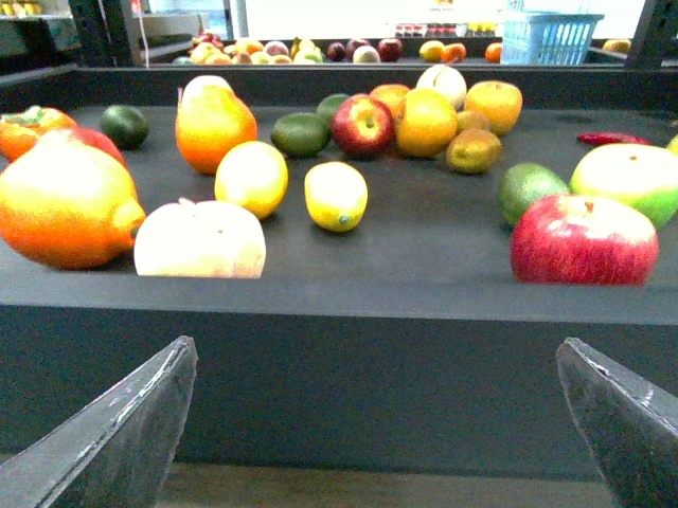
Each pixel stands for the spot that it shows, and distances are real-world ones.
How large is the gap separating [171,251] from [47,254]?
10.9 cm

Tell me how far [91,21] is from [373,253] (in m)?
1.003

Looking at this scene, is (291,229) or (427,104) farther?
(427,104)

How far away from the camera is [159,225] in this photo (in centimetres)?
24.5

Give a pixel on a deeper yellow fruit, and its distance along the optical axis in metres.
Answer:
(251, 177), 0.375 metres

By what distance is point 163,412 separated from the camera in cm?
8.4

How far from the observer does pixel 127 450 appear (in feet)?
0.239

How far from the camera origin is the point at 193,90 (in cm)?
49.7

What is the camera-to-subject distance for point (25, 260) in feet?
0.982

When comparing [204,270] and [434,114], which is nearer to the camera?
[204,270]

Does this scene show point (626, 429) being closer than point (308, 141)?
Yes

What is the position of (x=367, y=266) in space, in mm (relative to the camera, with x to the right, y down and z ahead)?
(22, 5, 335)

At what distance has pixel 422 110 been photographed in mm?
525

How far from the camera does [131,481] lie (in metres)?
0.075

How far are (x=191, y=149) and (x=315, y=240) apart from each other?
203mm

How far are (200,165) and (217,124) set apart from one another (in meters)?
0.052

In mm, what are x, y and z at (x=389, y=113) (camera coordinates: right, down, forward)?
(63, -185, 534)

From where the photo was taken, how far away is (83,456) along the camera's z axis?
0.206ft
